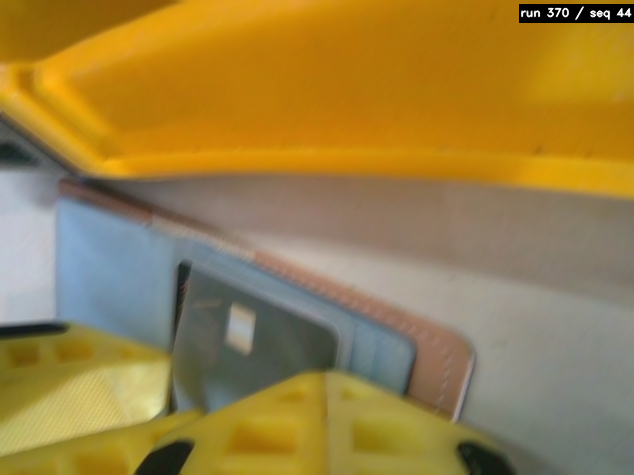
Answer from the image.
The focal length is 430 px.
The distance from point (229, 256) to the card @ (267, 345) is 0.027 metres.
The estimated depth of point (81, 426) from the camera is 0.121 metres.
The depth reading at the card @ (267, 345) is 0.106 metres.
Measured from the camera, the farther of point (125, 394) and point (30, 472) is point (125, 394).
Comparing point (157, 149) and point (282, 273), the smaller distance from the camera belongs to point (157, 149).
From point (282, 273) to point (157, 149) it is 0.043 metres.
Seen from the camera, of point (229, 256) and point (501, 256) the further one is point (229, 256).
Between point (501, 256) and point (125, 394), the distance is 0.111 metres.
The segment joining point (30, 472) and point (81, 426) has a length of 0.038 metres.
